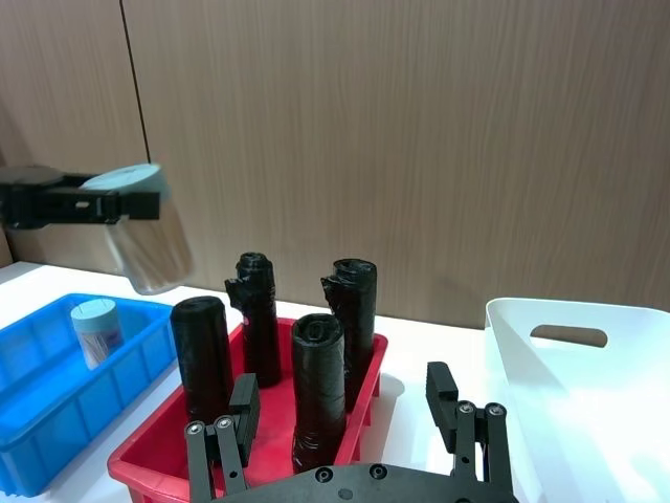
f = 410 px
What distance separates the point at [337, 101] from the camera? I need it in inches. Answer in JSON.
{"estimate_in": 22.0}

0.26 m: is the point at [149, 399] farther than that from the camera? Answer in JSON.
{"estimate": true}

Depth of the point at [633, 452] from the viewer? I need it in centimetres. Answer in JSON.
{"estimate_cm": 39.9}

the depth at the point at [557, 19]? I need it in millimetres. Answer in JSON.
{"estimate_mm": 453}

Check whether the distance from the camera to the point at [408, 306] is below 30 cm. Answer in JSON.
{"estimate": false}

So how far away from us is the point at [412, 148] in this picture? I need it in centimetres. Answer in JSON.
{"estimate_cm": 55.1}

